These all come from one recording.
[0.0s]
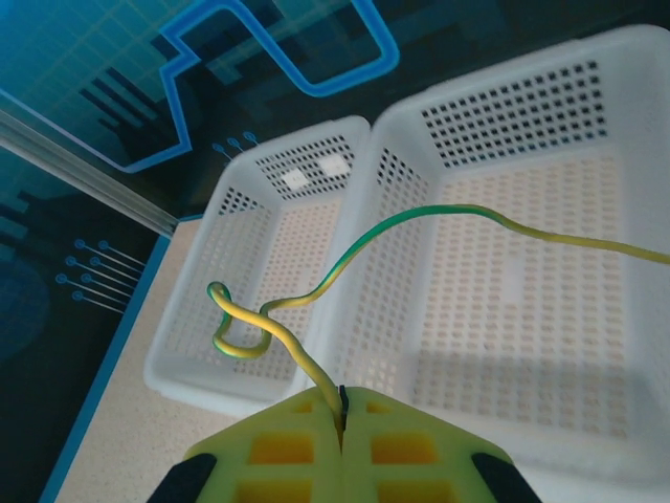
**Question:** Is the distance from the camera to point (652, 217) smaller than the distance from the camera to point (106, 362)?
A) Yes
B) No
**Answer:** A

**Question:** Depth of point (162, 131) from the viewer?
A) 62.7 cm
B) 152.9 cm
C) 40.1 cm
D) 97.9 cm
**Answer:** A

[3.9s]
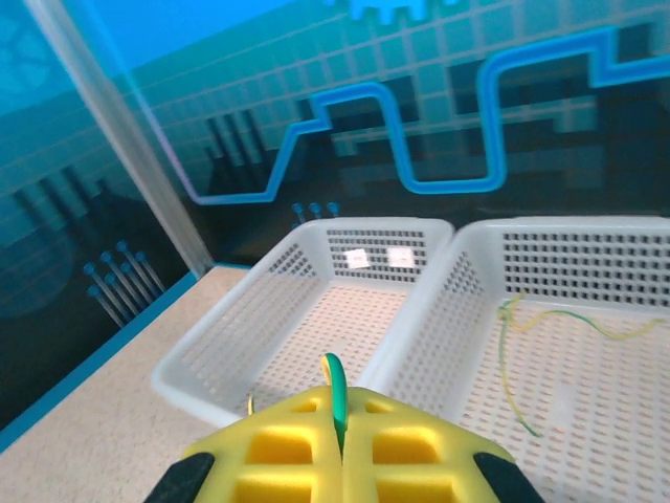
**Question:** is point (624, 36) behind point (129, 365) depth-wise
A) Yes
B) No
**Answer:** B

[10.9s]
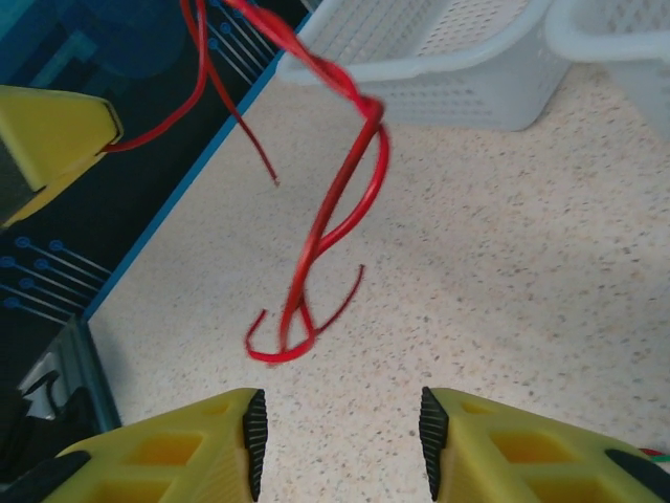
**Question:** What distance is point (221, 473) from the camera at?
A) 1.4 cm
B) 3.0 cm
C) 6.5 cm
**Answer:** C

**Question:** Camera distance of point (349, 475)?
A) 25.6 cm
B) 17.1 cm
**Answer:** A

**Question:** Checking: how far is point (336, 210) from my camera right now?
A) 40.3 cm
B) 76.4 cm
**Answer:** A

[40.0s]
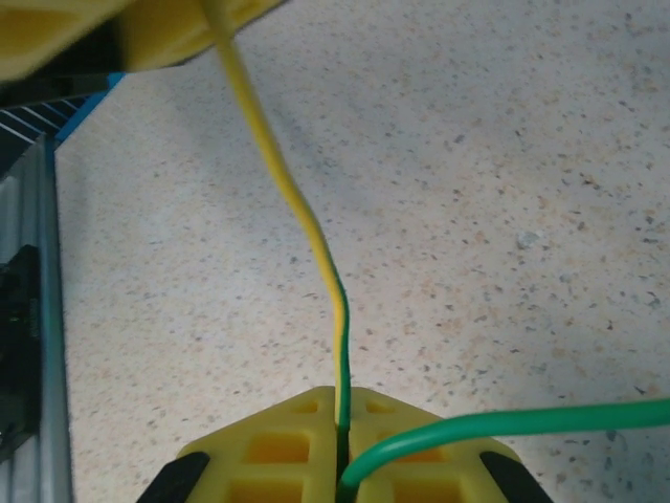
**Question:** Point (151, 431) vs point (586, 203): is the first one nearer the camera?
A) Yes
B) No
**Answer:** B

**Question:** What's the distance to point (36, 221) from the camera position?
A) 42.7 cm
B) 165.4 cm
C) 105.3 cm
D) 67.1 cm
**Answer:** A

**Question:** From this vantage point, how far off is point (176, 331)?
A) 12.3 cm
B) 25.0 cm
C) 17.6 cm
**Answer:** B

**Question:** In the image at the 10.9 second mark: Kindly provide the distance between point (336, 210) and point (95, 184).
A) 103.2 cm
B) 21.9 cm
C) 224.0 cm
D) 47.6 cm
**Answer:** D

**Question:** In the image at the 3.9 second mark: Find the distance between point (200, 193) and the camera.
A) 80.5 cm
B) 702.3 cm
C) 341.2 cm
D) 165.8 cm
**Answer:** A

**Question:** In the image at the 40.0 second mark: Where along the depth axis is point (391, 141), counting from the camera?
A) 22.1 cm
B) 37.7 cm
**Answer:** A

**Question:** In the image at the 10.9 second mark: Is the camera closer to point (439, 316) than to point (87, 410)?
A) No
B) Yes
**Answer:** B

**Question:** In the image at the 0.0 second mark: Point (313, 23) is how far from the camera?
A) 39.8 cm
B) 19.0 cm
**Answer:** A

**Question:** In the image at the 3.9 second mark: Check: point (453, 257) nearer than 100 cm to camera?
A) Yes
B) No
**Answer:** A

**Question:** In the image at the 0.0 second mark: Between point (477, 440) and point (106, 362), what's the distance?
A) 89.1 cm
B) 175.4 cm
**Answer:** A

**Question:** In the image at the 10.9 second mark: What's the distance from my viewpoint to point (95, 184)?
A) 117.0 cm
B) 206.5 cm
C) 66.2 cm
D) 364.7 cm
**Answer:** C

